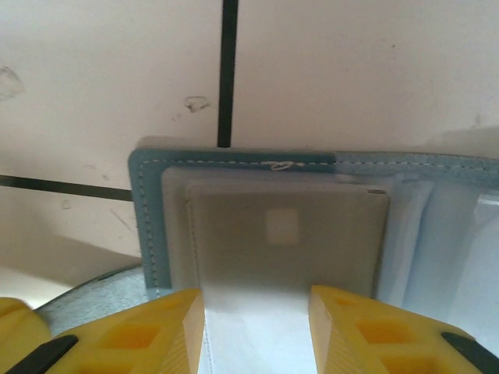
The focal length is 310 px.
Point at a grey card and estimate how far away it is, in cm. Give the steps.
Pixel: (284, 233)
Edges: (197, 279), (374, 279)
Span in the image = 374 - 197 = 177 px
Real span ≈ 5.4 cm
Distance from the camera = focal length * real span / span in the image = 310 * 5.4 / 177 = 9.5 cm
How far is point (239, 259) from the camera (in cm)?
9.2
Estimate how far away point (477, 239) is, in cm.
8.4
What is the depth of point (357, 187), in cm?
8.1
